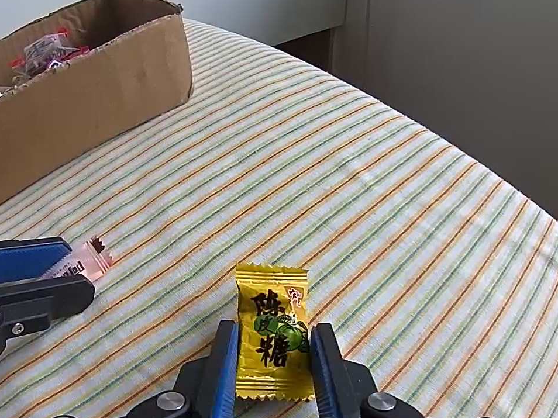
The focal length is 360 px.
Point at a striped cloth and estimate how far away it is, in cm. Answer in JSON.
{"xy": [471, 306], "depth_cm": 13.1}
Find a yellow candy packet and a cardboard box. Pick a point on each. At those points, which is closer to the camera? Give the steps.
Yellow candy packet: pixel (273, 369), depth ≈ 11.3 cm
Cardboard box: pixel (133, 74), depth ≈ 17.8 cm
Depths: 11.3 < 17.8
Answer: yellow candy packet
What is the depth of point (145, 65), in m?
0.178
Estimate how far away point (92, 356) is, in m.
0.124
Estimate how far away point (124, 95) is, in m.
0.184
